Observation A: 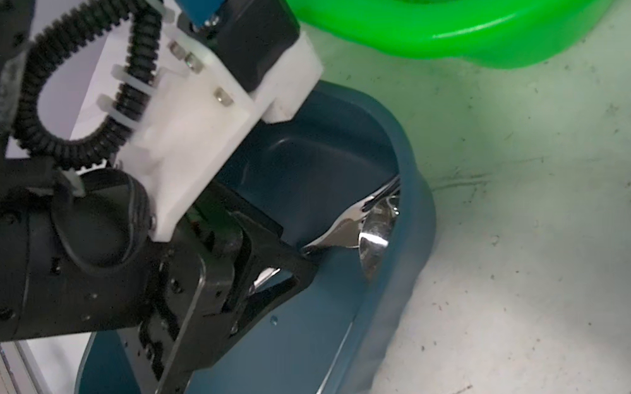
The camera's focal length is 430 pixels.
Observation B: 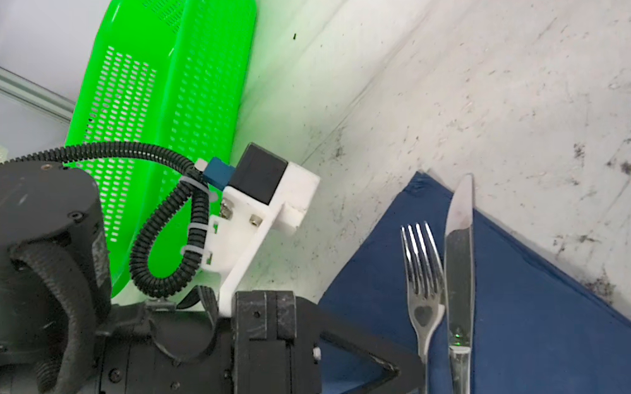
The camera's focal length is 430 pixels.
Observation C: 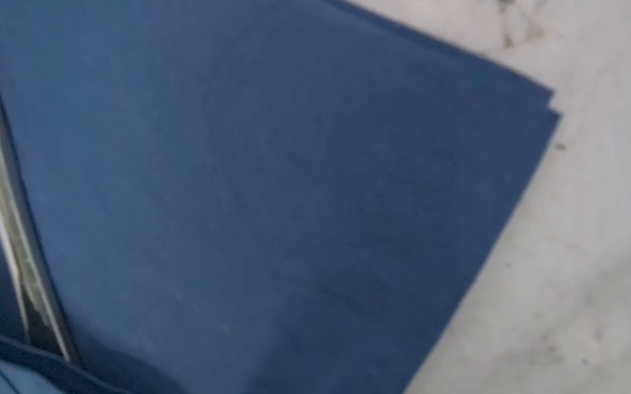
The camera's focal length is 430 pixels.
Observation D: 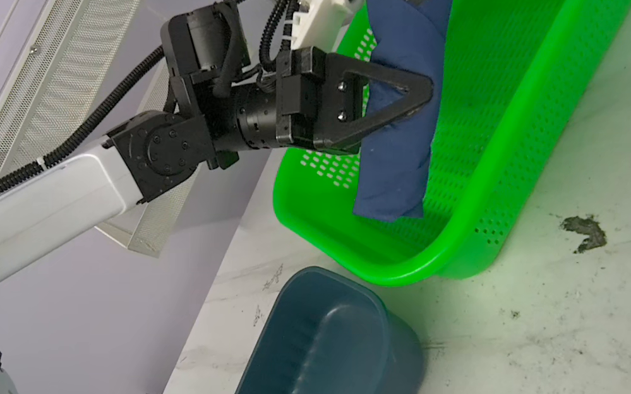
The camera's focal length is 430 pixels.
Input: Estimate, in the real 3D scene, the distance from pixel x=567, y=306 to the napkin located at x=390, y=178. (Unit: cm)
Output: Approximately 14.6 centimeters.
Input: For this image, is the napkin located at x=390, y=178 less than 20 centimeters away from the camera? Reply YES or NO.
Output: NO
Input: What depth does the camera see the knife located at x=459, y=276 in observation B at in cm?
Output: 24.4 centimeters from the camera.
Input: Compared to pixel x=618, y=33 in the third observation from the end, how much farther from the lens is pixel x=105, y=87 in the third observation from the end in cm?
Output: Pixel x=105, y=87 in the third observation from the end is 30.2 centimeters farther back.
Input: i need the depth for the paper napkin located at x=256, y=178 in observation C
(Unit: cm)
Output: I'd say 8.5 centimeters.
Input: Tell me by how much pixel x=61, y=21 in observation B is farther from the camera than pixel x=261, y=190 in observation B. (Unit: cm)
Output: 39.4 centimeters, approximately.
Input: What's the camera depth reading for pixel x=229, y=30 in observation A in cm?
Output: The depth is 13.3 centimeters.
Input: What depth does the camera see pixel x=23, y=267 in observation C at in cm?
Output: Approximately 10.0 centimeters.
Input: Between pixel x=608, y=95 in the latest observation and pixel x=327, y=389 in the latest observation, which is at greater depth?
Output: I'd go with pixel x=327, y=389 in the latest observation.
